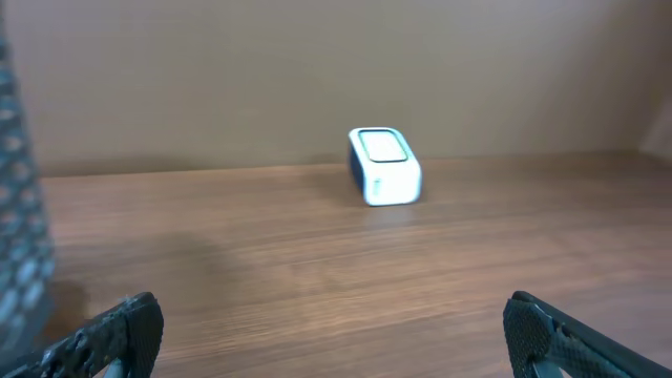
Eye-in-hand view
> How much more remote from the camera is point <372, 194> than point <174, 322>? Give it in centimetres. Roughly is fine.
20 centimetres
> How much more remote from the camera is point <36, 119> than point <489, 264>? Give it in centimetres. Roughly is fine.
9 centimetres
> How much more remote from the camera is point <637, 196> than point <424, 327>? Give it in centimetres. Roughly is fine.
30 centimetres
